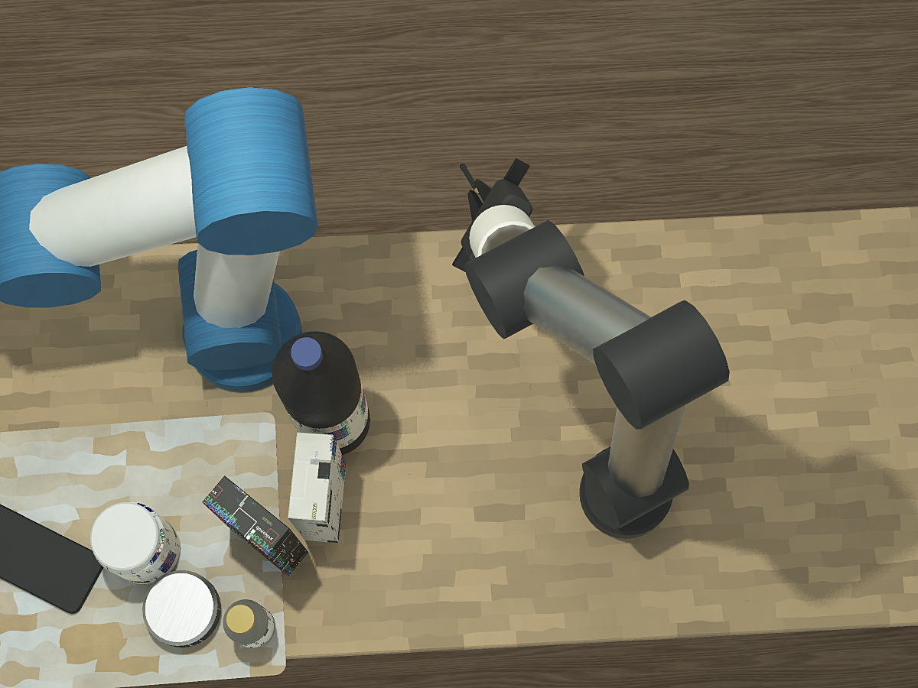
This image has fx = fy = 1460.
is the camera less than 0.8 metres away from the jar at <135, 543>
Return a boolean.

False

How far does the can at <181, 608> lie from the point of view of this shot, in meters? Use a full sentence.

The distance from the camera to the can at <181, 608> is 1.65 metres.

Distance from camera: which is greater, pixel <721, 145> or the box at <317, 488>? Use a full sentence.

Of the pair pixel <721, 145> and the box at <317, 488>, the one farther out is pixel <721, 145>.

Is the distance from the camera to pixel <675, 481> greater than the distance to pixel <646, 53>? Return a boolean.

False

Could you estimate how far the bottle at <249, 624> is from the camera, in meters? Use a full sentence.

As far as I can tell, the bottle at <249, 624> is 1.57 metres from the camera.

